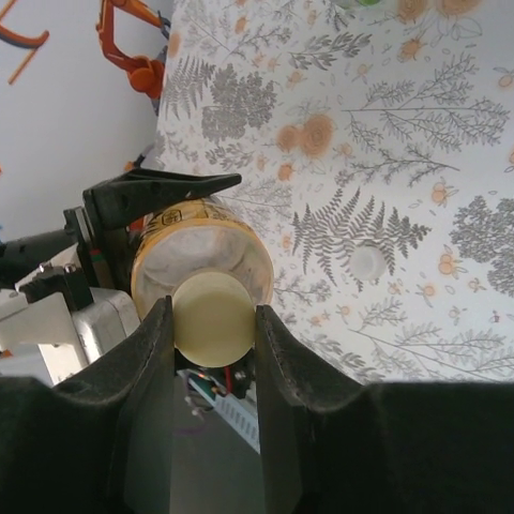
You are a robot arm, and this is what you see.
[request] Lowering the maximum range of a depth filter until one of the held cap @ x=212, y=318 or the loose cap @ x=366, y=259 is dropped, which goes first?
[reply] The loose cap.
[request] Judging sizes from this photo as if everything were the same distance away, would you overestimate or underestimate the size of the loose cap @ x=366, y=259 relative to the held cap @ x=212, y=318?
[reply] Underestimate.
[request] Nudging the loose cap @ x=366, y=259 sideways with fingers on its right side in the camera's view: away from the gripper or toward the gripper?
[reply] Toward the gripper.
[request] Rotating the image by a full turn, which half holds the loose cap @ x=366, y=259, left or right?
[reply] Right.
